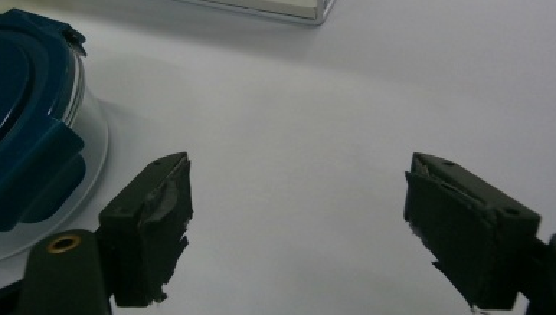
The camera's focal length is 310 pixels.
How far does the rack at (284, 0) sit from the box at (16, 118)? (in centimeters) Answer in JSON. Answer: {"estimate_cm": 19.6}
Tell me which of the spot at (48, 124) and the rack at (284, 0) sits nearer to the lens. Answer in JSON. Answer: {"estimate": "spot at (48, 124)"}
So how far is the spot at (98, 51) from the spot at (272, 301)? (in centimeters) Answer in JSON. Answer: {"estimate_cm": 24.8}
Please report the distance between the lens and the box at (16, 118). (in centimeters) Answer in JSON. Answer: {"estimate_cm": 14.1}
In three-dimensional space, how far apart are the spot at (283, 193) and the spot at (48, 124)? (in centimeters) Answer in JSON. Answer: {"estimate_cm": 12.0}
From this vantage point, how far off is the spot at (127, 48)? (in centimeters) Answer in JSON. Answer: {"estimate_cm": 26.2}
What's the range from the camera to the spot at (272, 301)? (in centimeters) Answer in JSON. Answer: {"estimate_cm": 15.3}
